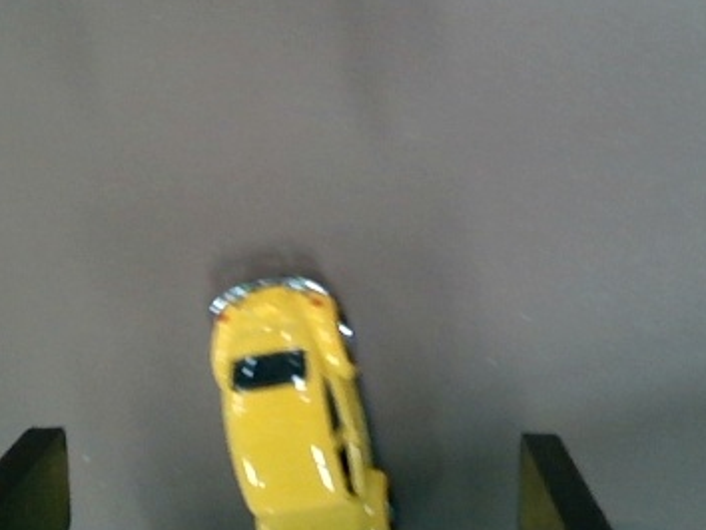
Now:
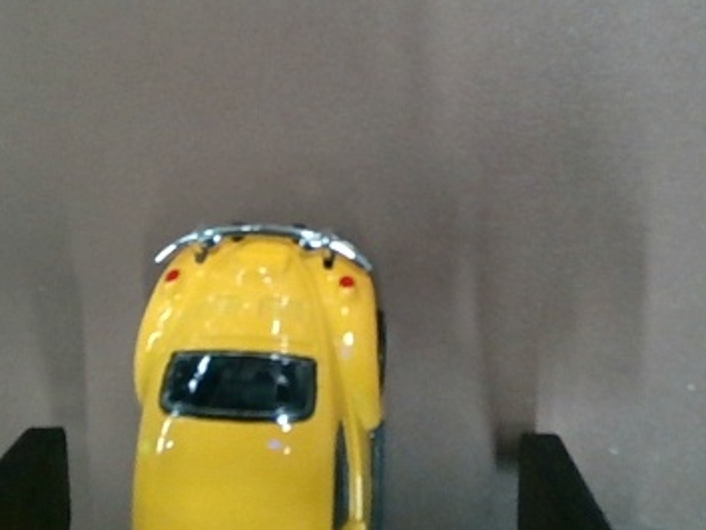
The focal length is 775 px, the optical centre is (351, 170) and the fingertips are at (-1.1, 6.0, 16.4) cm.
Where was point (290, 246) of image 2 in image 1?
[281, 289]
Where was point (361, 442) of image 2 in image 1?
[342, 386]
